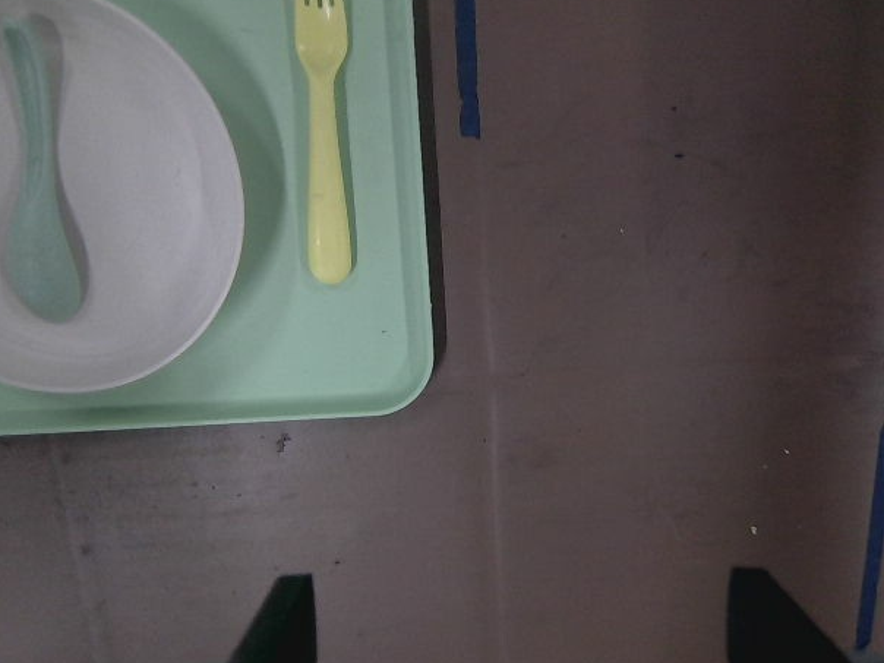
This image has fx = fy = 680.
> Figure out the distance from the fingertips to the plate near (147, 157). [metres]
0.296 metres
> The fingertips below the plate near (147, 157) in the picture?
yes
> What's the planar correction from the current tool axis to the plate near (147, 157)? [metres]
0.176 metres left, 0.132 metres up
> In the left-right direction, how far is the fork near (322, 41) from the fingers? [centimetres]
8.5 centimetres left
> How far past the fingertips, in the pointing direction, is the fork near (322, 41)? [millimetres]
193 millimetres
